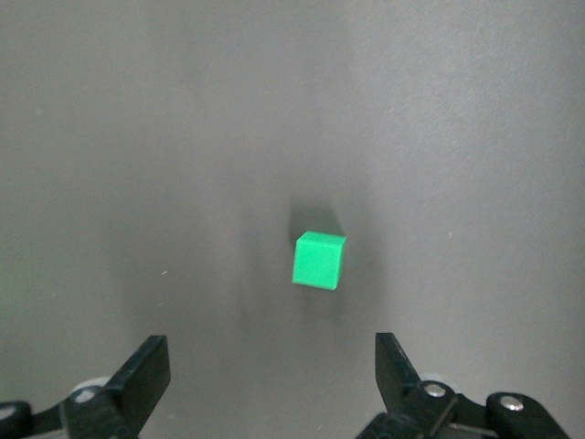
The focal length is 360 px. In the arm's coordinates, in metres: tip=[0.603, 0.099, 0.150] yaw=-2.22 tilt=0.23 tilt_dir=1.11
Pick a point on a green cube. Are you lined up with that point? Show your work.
Green cube: at (320, 251)
Going straight down, the gripper lands at: (317, 282)
Gap right in the picture ≈ 0.002 m
Gap up in the picture ≈ 0.025 m
Picture right, in the arm's axes = (cos(yaw), sin(yaw)) = (cos(-2.22), sin(-2.22)) = (-0.605, -0.797)
Picture up, in the arm's axes = (-sin(yaw), cos(yaw)) = (0.797, -0.605)
Move = gap right × picture right + gap up × picture up = 0.002 × (-0.605, -0.797) + 0.025 × (0.797, -0.605) = (0.019, -0.017) m
New position = tip + move = (0.603, 0.099) + (0.019, -0.017) = (0.622, 0.082) m
Length of the move = √(0.019² + (-0.017)²) = 0.025 m
Lined up (within 0.02 m)? 0.025 ≥ 0.02, so no
